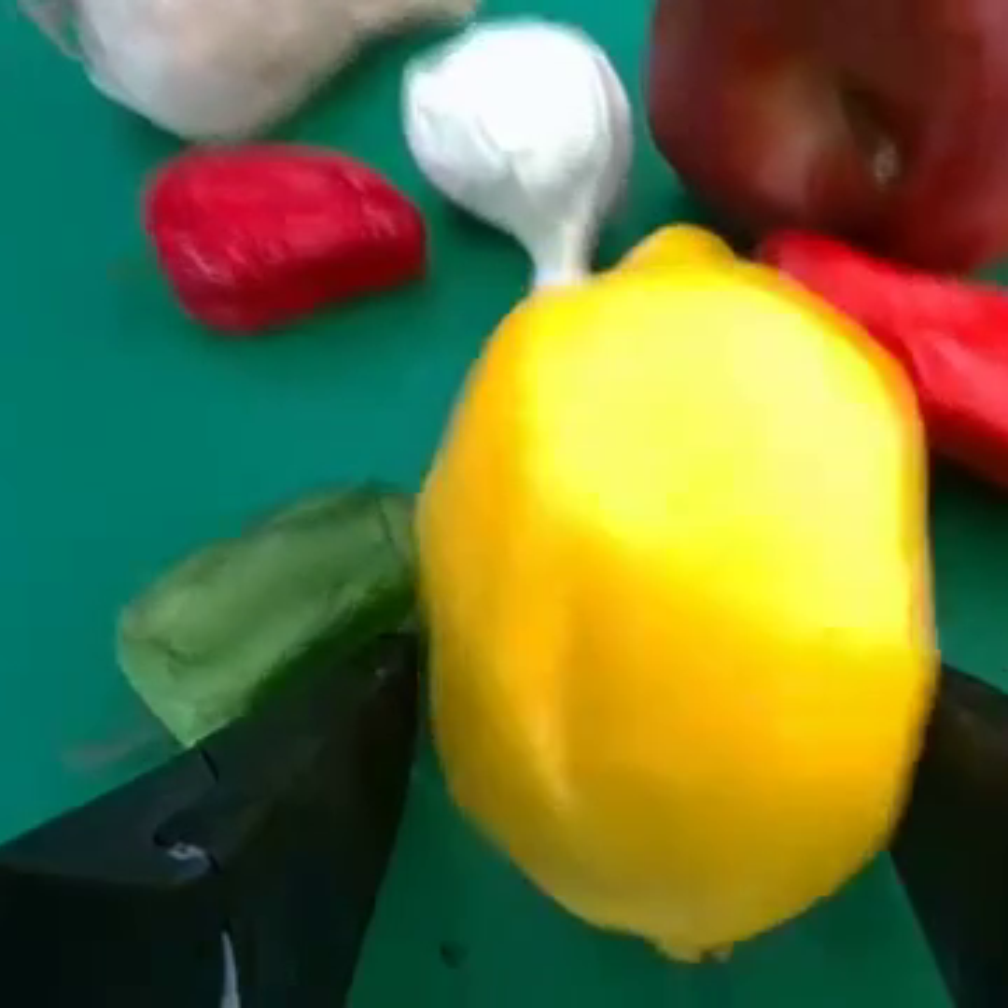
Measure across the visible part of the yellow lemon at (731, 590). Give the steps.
Physical size: about 5.1 cm
Endpoints: (424, 610), (927, 578)
Apparent size = sqrt((927 - 424)^2 + (610 - 578)^2) = 504 px
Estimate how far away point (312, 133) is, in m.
0.16
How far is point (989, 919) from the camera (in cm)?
8.3
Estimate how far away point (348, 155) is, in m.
0.16
